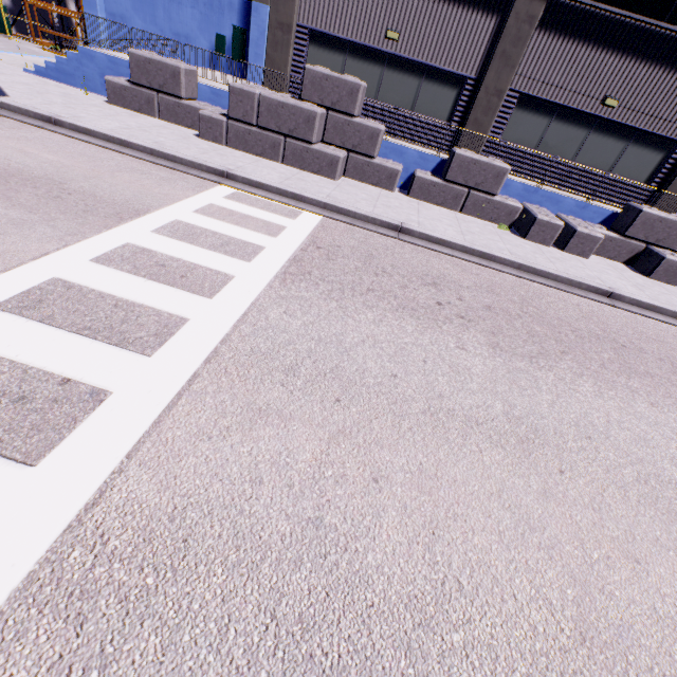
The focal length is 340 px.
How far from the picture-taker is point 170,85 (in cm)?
1171

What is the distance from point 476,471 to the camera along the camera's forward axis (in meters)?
3.62

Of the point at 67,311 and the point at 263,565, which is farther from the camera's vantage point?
the point at 67,311

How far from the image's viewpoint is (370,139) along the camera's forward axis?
1153 centimetres

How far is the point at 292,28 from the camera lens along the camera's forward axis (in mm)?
12219

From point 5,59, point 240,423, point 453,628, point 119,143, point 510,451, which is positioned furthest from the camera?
point 5,59

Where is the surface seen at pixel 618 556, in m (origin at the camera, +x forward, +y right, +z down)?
(3.23, 2.67, 2.08)

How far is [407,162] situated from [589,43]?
22.1ft

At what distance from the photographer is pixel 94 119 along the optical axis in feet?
33.6

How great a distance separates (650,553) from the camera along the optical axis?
334 cm

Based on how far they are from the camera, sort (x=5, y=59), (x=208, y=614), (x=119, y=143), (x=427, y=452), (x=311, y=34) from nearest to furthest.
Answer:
(x=208, y=614) < (x=427, y=452) < (x=119, y=143) < (x=311, y=34) < (x=5, y=59)

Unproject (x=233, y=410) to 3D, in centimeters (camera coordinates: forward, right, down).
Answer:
(347, -108, 74)

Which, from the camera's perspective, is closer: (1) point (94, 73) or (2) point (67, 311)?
(2) point (67, 311)

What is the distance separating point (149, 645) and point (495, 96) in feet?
53.2

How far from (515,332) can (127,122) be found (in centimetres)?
1307

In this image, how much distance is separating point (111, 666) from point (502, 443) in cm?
392

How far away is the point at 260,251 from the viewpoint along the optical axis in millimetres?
6520

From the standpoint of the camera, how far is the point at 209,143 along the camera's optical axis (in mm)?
11398

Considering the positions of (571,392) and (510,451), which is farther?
(571,392)

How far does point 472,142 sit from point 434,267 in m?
7.02

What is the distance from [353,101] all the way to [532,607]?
12962 mm

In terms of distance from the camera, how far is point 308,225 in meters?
8.24

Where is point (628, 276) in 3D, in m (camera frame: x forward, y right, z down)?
(10.98, 9.42, -2.01)
